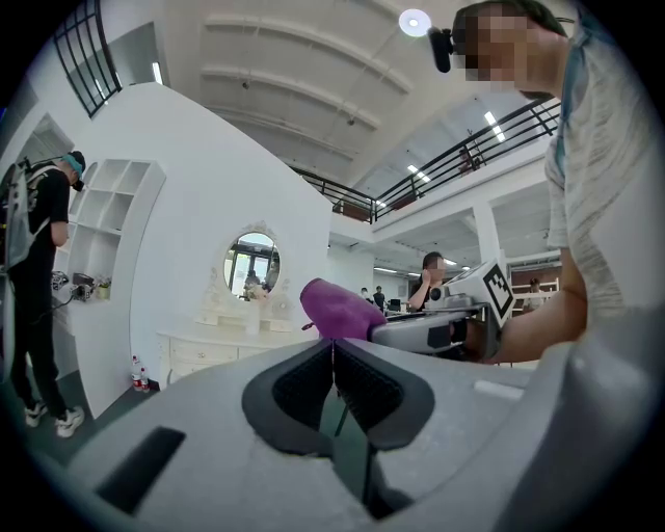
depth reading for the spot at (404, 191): 3.24 m.
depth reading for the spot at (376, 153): 3.56 m.
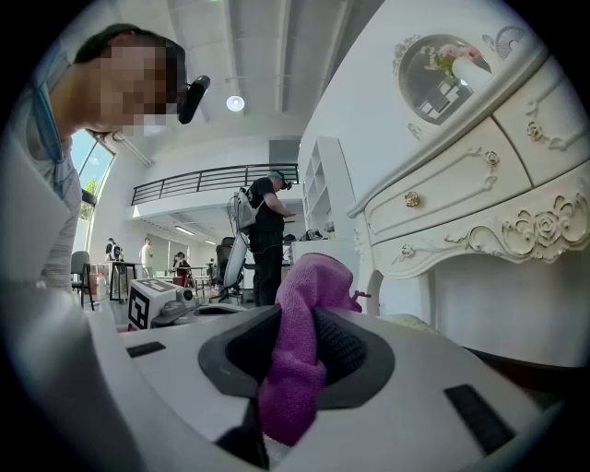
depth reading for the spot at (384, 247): 0.31 m.
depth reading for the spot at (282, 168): 3.86 m.
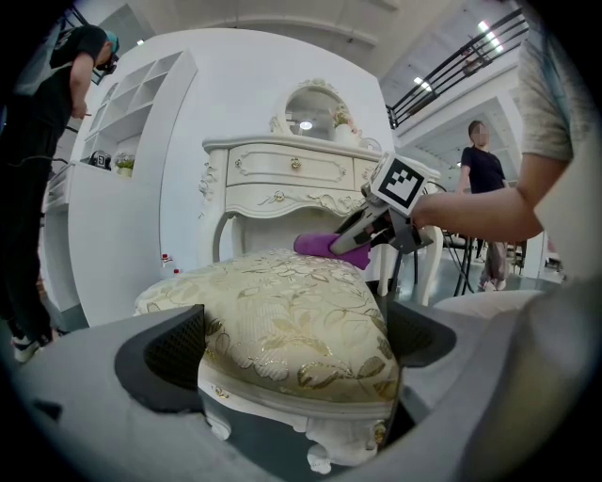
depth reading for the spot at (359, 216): 0.26 m.
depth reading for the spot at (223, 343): 0.07 m.
